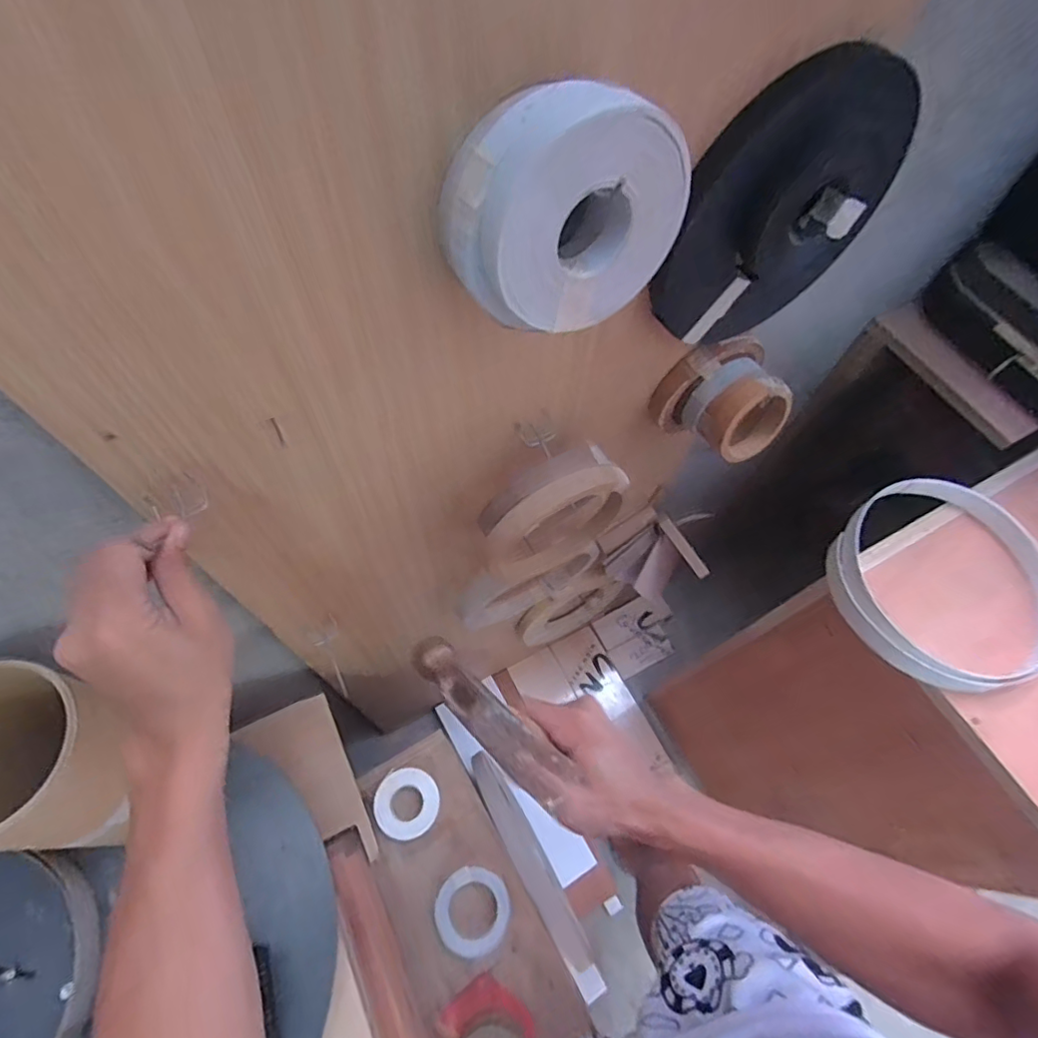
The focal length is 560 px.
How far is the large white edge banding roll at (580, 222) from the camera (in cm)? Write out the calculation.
Endpoints: (563, 79), (561, 334)
Physical span ≈ 14.4 cm
Span in the image = √((563 - 561)² + (334 - 79)²) = 255 px
Distance from the camera = focal length · physical span / span in the image = 560 · 14.4 / 255 = 31.6 cm
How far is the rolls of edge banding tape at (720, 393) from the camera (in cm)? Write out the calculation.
Endpoints: (663, 429), (754, 338)
Physical span ≈ 14.2 cm
Span in the image = √((754 - 663)² + (429 - 338)²) = 129 px
Distance from the camera = focal length · physical span / span in the image = 560 · 14.2 / 129 = 61.6 cm
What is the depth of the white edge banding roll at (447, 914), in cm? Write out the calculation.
Endpoints: (471, 865), (471, 961)
Physical span ≈ 12.2 cm
Span in the image = 961 - 865 = 96 px
Distance from the camera = focal length · physical span / span in the image = 560 · 12.2 / 96 = 71.2 cm
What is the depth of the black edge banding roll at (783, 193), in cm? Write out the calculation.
Endpoints: (896, 53), (671, 334)
Physical span ≈ 29.2 cm
Span in the image = √((896 - 671)² + (334 - 53)²) = 360 px
Distance from the camera = focal length · physical span / span in the image = 560 · 29.2 / 360 = 45.4 cm
